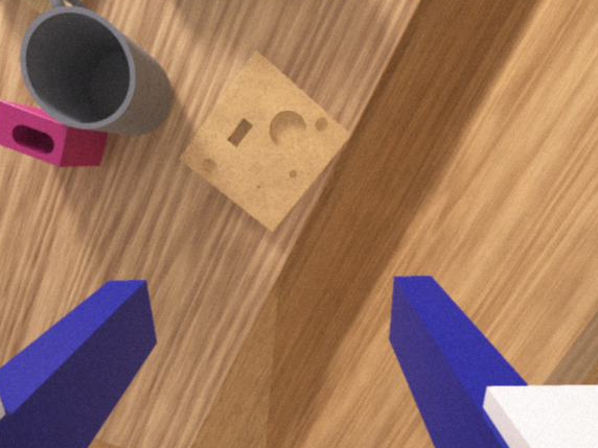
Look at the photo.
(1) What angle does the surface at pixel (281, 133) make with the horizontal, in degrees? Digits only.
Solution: 0
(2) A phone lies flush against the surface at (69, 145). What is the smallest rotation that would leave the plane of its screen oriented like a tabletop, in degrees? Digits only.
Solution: 89
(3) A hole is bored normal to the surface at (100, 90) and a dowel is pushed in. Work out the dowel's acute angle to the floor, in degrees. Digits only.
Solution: 90
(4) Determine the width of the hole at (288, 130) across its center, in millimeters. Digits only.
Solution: 42
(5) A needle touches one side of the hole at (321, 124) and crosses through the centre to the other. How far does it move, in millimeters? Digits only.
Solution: 15
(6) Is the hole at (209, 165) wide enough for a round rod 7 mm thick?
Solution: Yes
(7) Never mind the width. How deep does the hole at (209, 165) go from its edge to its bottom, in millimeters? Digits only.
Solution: 4
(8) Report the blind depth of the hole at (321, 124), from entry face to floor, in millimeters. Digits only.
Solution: 4
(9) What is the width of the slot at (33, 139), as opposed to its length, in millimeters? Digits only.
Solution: 20
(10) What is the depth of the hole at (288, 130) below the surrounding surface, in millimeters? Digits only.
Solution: 6
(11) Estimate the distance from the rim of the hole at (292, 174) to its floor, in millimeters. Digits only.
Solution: 4
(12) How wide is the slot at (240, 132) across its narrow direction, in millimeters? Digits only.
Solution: 13
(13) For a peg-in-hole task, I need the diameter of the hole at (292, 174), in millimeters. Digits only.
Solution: 9
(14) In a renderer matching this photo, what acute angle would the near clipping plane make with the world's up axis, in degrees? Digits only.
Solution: 80
